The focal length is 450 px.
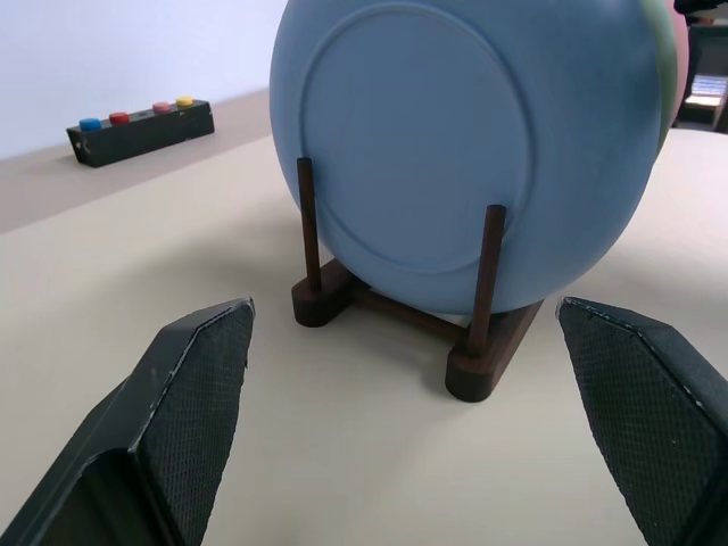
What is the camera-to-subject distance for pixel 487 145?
0.574 ft

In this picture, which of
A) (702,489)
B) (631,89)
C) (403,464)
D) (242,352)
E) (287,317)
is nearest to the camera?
(702,489)

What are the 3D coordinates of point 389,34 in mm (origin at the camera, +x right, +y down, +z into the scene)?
(10, -93, 174)

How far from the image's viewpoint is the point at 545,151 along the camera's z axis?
0.543ft

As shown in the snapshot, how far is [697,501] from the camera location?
0.199 feet

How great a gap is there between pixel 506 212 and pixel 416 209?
0.043 metres

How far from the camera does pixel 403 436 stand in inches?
8.18

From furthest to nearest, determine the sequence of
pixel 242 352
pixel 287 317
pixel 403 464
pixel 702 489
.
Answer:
pixel 287 317 → pixel 403 464 → pixel 242 352 → pixel 702 489

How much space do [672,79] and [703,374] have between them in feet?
0.537

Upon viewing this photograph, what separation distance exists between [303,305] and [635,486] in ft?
0.696

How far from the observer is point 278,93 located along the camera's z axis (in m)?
0.223

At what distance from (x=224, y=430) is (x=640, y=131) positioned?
0.173 meters

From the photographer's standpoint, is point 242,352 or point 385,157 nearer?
point 242,352

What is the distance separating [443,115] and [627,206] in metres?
0.083

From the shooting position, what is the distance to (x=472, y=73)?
0.164 m

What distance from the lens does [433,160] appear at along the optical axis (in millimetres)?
191

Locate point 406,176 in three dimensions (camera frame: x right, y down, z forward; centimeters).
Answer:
(1.9, -4.4, 20.3)

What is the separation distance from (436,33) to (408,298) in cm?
13.2

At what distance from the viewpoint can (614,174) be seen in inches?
6.66

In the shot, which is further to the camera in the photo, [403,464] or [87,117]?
[87,117]

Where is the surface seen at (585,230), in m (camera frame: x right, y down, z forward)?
(0.090, -0.018, 0.182)

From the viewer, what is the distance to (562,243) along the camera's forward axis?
0.610 feet

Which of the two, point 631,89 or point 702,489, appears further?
point 631,89
